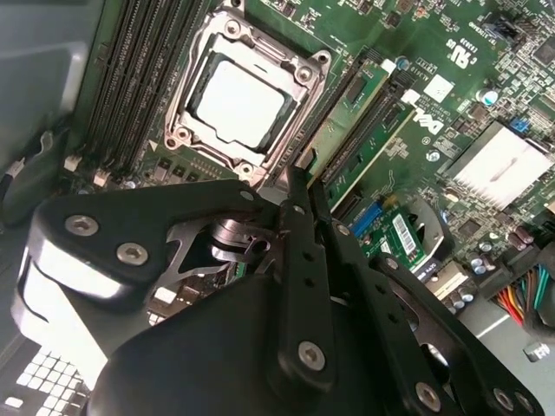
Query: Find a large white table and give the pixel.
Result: not in this picture
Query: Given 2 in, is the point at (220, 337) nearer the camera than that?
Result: no
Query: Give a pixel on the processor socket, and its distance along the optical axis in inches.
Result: (238, 99), 8.0 in
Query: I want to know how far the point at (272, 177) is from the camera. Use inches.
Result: approx. 9.2 in
